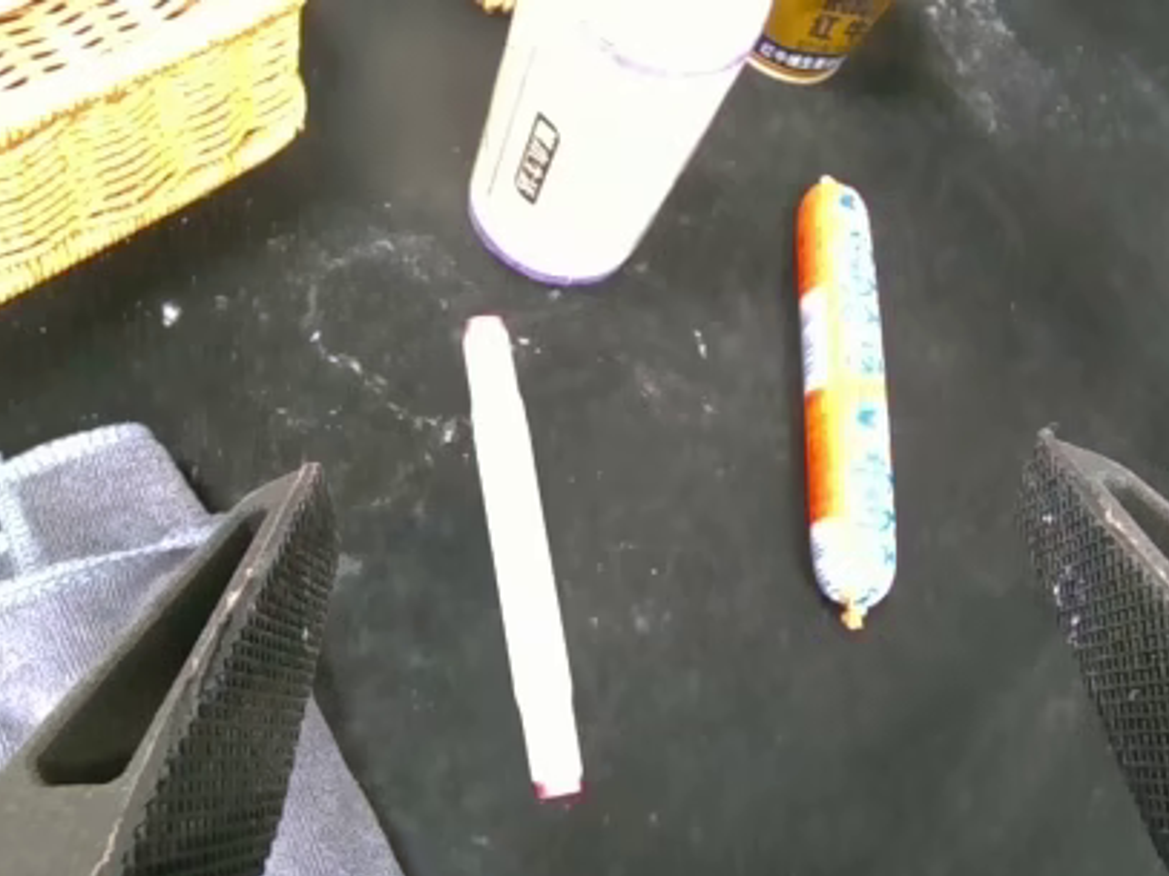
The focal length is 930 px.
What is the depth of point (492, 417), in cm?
29.8
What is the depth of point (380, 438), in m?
0.292
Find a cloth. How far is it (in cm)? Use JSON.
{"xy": [10, 613], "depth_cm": 21.4}
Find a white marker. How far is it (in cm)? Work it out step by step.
Location: (501, 432)
Edges: (480, 317), (561, 795)
Size in the image = sqrt((561 - 480)^2 + (795 - 317)^2) = 485 px
True size: about 15.6 cm
Depth = focal length * true size / size in the image = 930 * 15.6 / 485 = 29.9 cm
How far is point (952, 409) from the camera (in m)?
0.368
